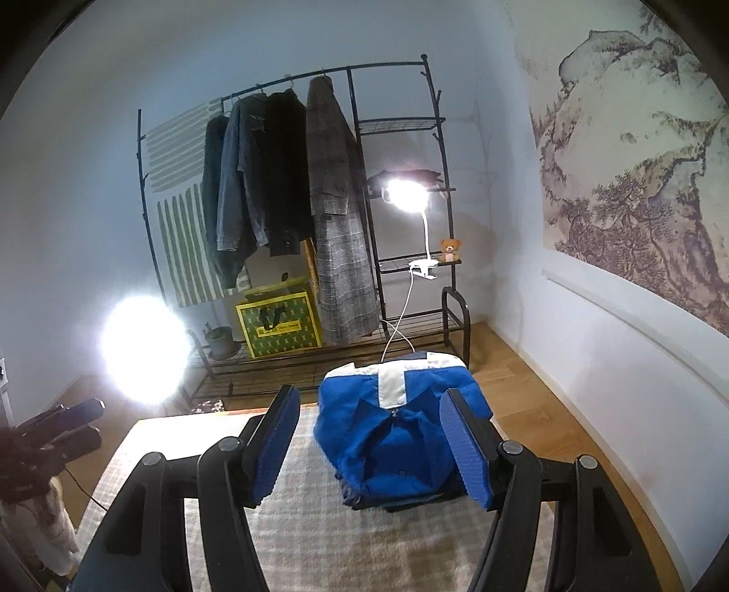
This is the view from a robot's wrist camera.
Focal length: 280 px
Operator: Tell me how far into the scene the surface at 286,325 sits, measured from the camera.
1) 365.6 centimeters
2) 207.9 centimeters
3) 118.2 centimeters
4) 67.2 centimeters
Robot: 3
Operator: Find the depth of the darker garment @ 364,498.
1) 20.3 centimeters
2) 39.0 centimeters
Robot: 2
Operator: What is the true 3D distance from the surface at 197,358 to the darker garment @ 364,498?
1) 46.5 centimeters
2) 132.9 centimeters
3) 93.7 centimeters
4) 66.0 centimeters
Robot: 2
